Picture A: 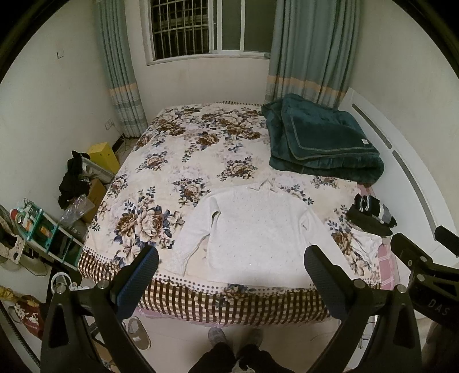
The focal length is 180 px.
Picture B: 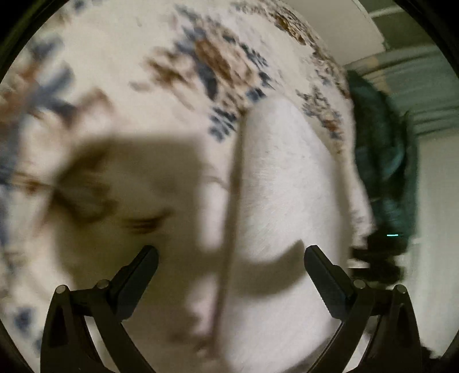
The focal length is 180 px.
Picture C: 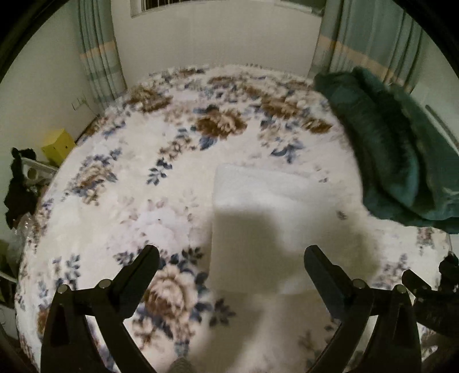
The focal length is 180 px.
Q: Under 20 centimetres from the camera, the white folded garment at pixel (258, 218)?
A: no
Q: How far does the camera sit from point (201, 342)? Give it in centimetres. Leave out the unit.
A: 22
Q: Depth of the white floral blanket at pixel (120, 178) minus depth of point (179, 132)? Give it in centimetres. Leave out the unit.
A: -8
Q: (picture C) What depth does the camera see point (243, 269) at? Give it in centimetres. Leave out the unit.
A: 30
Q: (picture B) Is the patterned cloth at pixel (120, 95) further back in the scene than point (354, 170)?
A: no
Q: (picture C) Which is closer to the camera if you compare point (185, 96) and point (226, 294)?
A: point (226, 294)
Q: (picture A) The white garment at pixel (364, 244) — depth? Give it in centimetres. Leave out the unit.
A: 69
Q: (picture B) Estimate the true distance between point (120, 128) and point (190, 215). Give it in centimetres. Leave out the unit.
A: 8
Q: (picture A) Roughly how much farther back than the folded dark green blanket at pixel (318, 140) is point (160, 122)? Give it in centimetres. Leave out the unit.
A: 53
